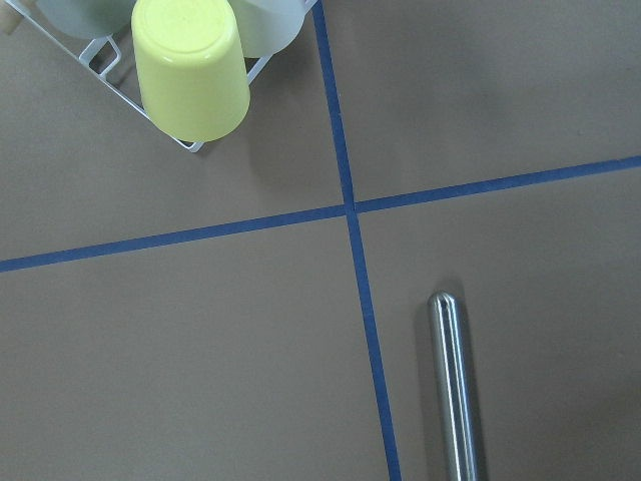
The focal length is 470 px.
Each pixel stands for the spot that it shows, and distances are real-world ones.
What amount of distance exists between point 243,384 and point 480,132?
0.977ft

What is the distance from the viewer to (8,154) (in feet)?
1.370

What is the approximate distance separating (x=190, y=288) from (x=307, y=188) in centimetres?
13.4

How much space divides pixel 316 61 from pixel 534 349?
0.310 meters

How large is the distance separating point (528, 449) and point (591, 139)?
26.8 centimetres

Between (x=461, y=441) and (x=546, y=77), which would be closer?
(x=461, y=441)

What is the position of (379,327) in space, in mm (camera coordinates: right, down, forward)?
(50, 72, 399)

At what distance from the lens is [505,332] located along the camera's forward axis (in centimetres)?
39.5

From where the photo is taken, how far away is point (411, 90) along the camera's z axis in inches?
16.01

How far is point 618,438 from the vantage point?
1.271ft

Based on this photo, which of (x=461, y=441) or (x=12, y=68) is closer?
(x=461, y=441)

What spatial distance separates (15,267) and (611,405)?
52.9 centimetres

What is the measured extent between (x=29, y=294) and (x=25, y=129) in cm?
14.8

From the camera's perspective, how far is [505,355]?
0.394 meters

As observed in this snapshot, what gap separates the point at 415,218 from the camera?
40.2cm

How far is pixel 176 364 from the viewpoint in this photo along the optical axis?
1.325 feet

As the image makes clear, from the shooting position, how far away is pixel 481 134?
1.321ft

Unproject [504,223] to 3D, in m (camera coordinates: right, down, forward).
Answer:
(0.157, -0.017, 0.399)

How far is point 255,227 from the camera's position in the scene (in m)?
0.407

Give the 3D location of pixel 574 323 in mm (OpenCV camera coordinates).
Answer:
(214, 67, 393)

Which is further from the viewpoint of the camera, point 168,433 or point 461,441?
point 168,433
